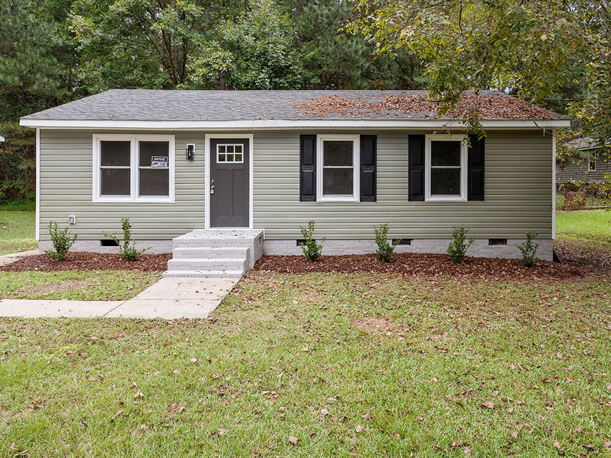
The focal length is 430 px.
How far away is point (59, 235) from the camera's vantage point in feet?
27.2

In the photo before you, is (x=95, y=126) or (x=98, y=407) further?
(x=95, y=126)

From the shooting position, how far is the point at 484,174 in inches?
369

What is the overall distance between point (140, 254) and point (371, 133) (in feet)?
17.9

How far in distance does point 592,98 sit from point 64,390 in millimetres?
7438

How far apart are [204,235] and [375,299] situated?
12.9 ft

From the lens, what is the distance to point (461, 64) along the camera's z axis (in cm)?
655

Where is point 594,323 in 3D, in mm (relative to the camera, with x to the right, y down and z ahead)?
(3176, 1038, 4996)

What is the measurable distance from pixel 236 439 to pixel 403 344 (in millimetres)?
2116

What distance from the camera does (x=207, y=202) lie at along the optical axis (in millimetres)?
9115

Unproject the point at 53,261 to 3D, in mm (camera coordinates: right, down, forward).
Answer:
(-4812, 619, 7944)

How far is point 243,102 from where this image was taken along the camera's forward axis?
34.0ft

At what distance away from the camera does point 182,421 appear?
2740 millimetres

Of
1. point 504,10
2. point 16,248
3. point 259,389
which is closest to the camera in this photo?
point 259,389

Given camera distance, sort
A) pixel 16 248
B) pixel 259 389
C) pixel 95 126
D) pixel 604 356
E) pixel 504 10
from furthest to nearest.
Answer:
pixel 16 248 > pixel 95 126 > pixel 504 10 > pixel 604 356 > pixel 259 389

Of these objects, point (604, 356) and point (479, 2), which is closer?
point (604, 356)

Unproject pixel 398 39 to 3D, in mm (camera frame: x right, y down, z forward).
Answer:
(1442, -2960, 6750)

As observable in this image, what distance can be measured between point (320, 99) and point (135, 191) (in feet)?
15.9

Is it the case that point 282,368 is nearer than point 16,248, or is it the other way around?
point 282,368

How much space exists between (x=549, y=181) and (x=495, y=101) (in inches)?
84.7

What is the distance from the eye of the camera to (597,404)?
3.17 meters

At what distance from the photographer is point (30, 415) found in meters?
2.70

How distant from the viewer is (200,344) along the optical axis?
4.00m
